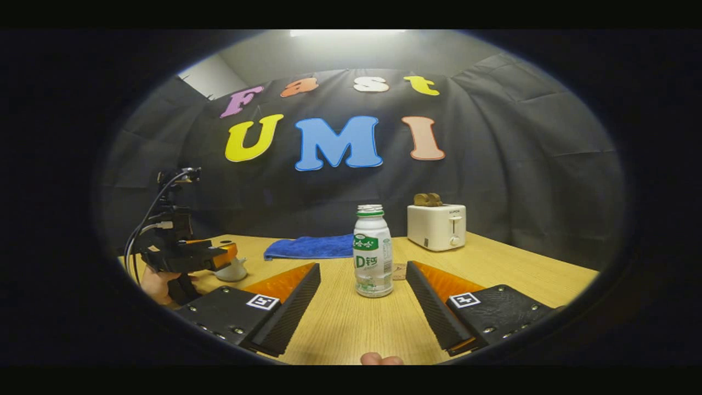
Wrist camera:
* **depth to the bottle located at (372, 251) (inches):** 9.1
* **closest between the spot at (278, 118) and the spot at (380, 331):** spot at (380, 331)
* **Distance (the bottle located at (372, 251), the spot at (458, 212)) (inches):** 14.0
